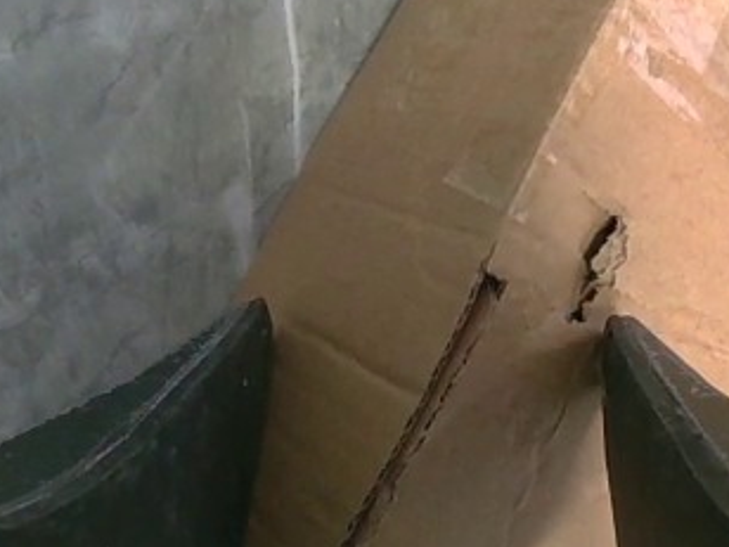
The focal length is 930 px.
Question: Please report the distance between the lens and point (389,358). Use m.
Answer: 0.130 m

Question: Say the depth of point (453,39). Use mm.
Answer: 151 mm

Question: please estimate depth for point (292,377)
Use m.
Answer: 0.144 m

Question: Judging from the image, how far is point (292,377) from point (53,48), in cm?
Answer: 6.5 cm

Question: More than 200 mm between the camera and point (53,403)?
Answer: Nope

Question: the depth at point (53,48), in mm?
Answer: 152 mm

